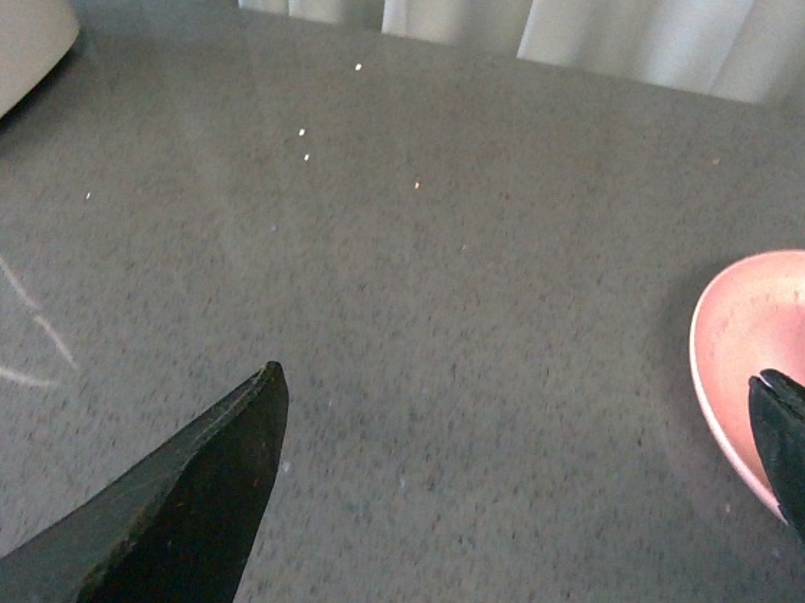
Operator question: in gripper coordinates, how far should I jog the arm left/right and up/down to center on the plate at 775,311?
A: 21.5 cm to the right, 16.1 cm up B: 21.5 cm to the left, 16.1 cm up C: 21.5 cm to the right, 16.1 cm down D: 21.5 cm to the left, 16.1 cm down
C
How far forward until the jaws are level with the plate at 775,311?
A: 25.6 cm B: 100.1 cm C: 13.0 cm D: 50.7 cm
A
